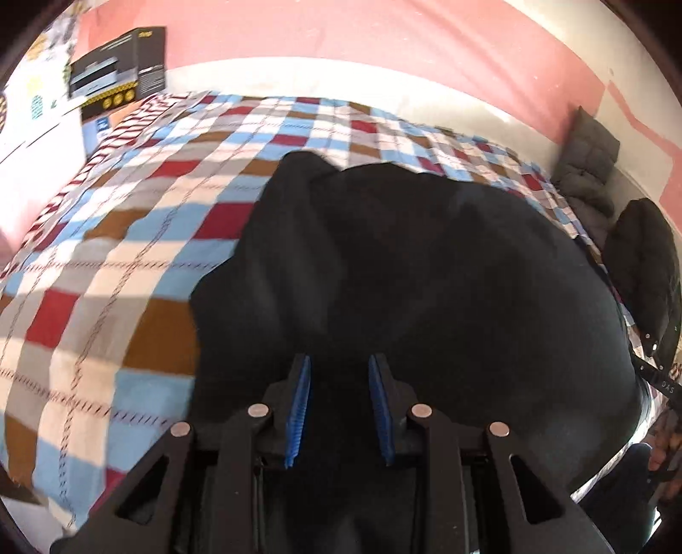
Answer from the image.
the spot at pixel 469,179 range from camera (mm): 528
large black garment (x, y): 426,277
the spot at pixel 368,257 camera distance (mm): 173
